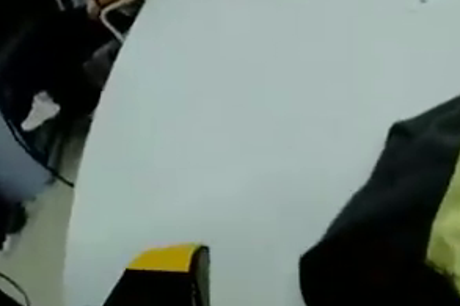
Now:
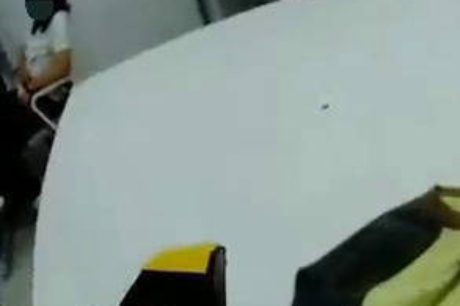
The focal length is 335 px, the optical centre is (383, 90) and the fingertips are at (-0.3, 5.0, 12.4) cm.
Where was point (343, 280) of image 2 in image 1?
[443, 129]
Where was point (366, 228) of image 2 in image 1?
out of view
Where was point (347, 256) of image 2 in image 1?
[448, 112]
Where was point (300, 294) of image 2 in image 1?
[393, 144]
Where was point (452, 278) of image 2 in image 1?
out of view
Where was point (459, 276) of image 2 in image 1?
out of view
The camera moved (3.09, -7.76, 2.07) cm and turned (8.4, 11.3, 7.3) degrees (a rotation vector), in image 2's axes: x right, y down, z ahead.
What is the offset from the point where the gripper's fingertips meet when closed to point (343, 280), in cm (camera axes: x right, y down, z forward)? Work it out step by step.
Same point in image 1: (443, 129)
Lens distortion: too large to triangulate
Depth by eye ~ 21.5 cm
Right of the camera ~ -3.0 cm
Down from the camera ~ 13.9 cm
From the fingertips = (right, down, depth) - fingertips = (-3.0, 13.9, 21.5) - (-0.3, 5.0, 12.4) = (-2.7, 8.9, 9.1) cm
Would the fingertips close on that exact spot? no
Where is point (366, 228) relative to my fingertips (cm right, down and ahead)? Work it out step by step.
Same point in image 1: out of view, so can't triangulate
Depth by eye ~ 26.9 cm
Right of the camera ~ -1.4 cm
Down from the camera ~ 11.8 cm
From the fingertips = (right, down, depth) - fingertips = (-1.4, 11.8, 26.9) - (-0.3, 5.0, 12.4) = (-1.1, 6.8, 14.5) cm
Would the fingertips close on that exact spot? no
